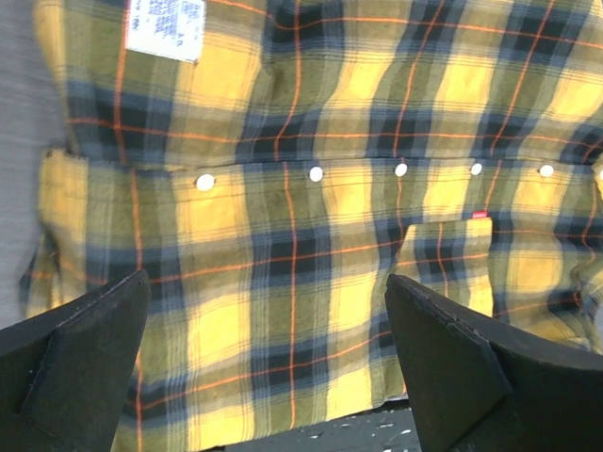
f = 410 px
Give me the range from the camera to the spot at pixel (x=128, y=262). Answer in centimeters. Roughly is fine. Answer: ~28cm.
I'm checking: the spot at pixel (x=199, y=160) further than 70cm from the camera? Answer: No.
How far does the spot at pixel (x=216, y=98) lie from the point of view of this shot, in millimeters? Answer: ~299mm.
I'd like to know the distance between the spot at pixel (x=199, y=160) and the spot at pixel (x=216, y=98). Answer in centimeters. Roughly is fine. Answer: ~5cm.
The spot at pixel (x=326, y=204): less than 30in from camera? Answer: Yes.
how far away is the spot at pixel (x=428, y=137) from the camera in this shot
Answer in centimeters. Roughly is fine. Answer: ~42cm.
